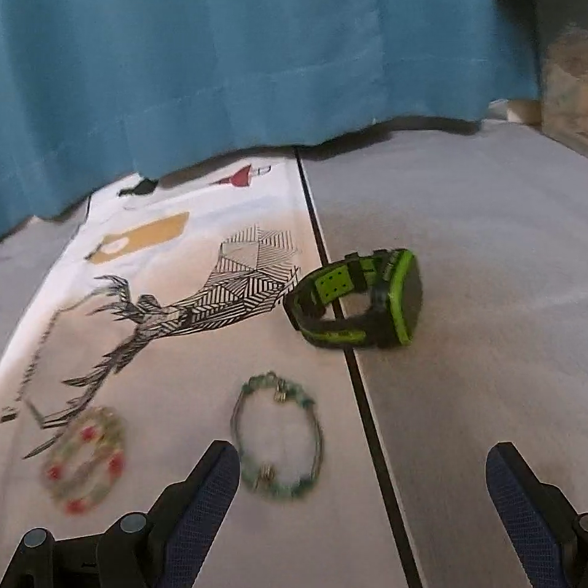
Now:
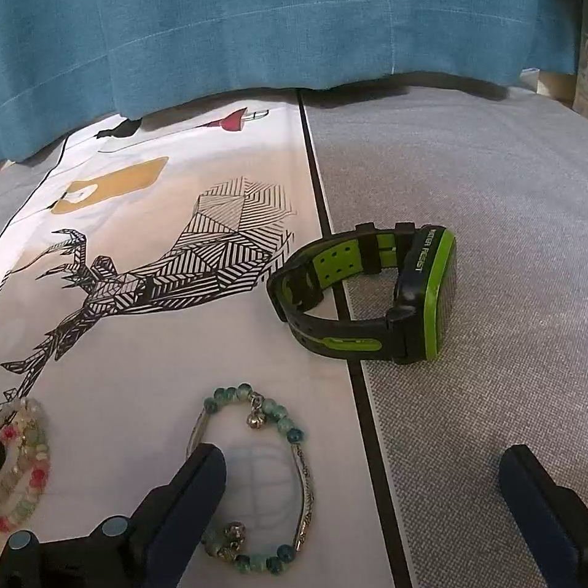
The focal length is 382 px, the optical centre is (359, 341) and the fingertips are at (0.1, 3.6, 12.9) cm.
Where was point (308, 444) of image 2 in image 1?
[318, 409]
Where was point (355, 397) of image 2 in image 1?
[350, 374]
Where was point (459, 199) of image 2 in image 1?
[432, 226]
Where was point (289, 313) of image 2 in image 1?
[300, 321]
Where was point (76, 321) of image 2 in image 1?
[130, 344]
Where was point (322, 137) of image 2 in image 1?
[319, 187]
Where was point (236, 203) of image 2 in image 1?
[253, 247]
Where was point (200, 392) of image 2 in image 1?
[238, 381]
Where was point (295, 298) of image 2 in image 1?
[304, 311]
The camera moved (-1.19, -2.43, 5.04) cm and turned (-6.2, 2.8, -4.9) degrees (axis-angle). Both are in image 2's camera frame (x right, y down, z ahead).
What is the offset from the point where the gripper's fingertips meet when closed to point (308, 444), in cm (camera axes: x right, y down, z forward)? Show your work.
In image 1: (318, 409)
Lens distortion: small
With the camera's turn undone = (318, 409) rotated by (6.2, -2.8, 4.9) degrees = (296, 363)
Disparity in y = 363 - 444 = -81 px
Pixels from centre = 363 - 341 = 22 px
Depth = (focal length × move down - pixels from centre × move ahead) / disparity = (382 × (-2.43) - 22 × 5.04) / (-81) = (-928.26 - 110.88) / (-81) = -1039.14 / (-81) = 12.8 cm
Right of the camera ≈ -1.8 cm
Down from the camera ≈ 3.6 cm
From the fingertips = (right, down, depth) - fingertips = (-1.8, 3.6, 12.8) - (0.1, 3.6, 12.9) = (-1.9, 0.0, -0.1) cm
Between the fingers? yes
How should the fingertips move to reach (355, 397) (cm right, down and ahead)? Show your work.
In image 1: (350, 374)
Lens distortion: small
With the camera's turn undone = (350, 374) rotated by (6.2, -2.8, 4.9) degrees = (330, 331)
Disparity in y = 331 - 397 = -66 px
Pixels from centre = 331 - 341 = -10 px
Depth = (focal length × move down - pixels from centre × move ahead) / disparity = (382 × (-2.43) - (-10) × 5.04) / (-66) = (-928.26 - (-50.4)) / (-66) = -877.86 / (-66) = 13.3 cm
Right of the camera = (x - centre x) × depth / focal length = (355 - 359) × 13.3 / 382 = -0.1 cm
Down from the camera = (y - centre y) × depth / focal length = (397 - 341) × 13.3 / 382 = 1.9 cm
From the fingertips = (right, down, depth) - fingertips = (-0.1, 1.9, 13.3) - (0.1, 3.6, 12.9) = (-0.2, -1.7, 0.4) cm
Between the fingers? maybe
